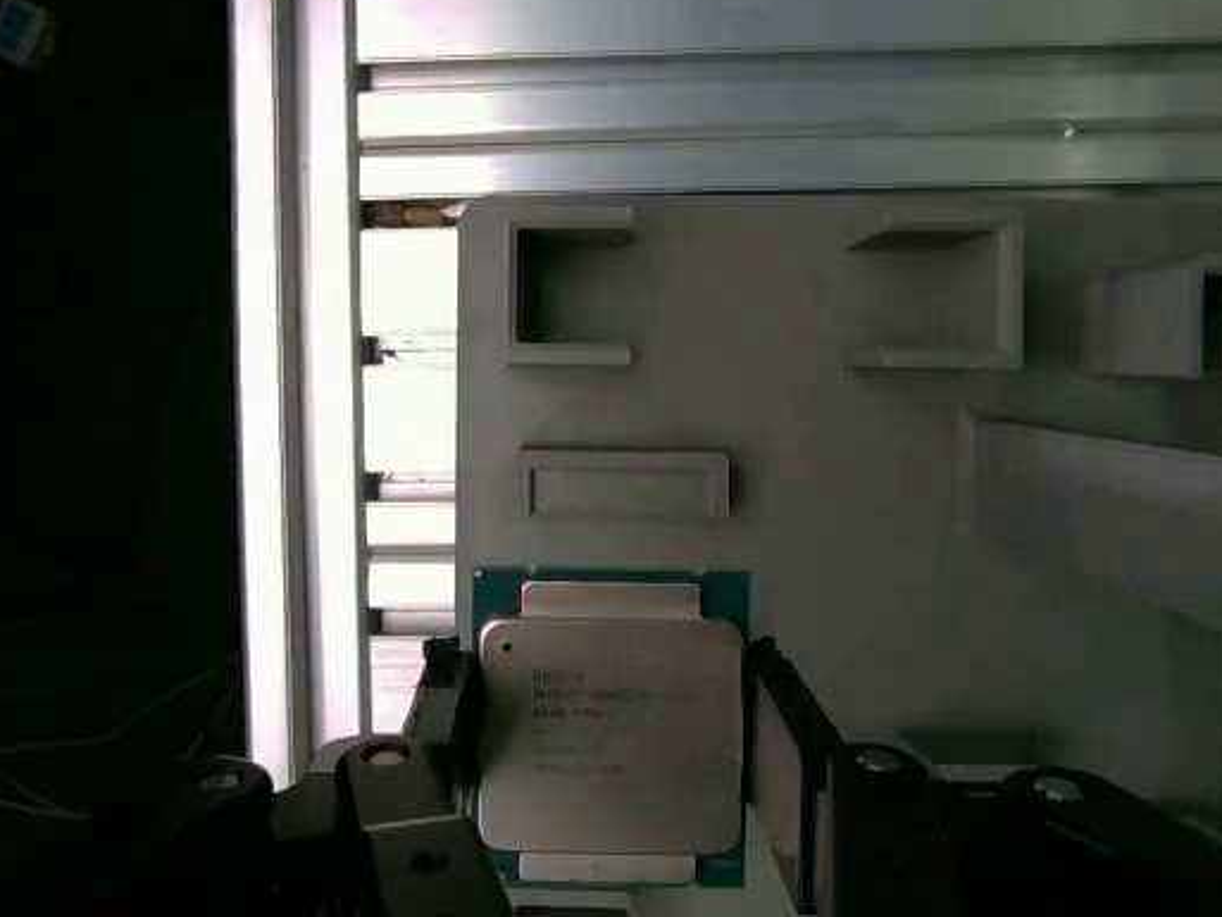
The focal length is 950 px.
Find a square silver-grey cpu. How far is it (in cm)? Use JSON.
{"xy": [611, 749], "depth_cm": 15.0}
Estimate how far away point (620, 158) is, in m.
0.27
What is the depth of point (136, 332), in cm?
111.3
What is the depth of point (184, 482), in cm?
111.9
